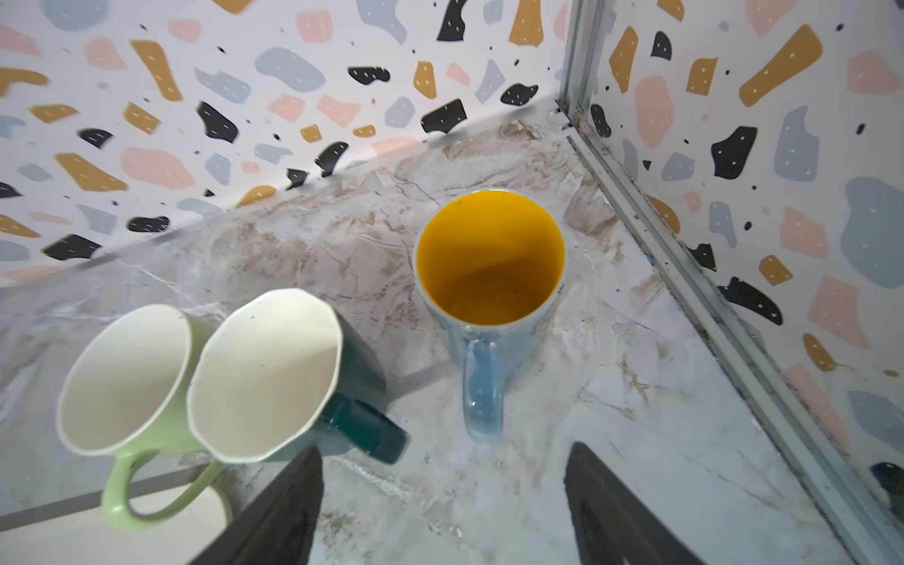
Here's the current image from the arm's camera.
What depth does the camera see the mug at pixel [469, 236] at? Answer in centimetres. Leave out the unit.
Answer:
21.9
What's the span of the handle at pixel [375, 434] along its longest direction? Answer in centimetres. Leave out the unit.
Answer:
4.4
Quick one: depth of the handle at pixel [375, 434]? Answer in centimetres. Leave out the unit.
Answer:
15.3
